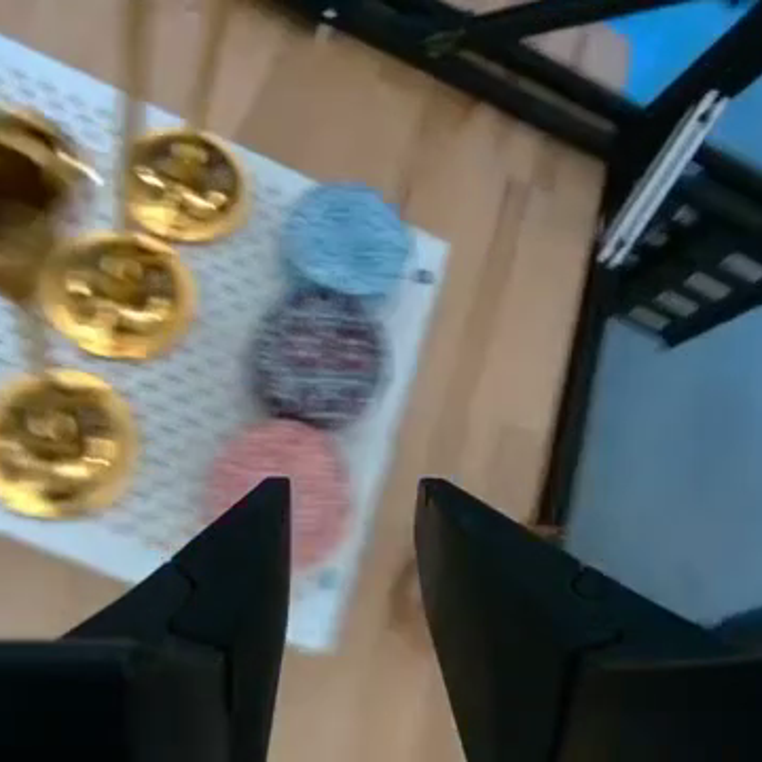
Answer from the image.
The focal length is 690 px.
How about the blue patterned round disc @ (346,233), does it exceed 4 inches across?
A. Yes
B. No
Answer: B
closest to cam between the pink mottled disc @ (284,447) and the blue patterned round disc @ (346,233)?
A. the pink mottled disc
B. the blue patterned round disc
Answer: A
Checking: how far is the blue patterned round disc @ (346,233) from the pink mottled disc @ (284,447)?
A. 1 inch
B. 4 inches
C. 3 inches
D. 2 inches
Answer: B
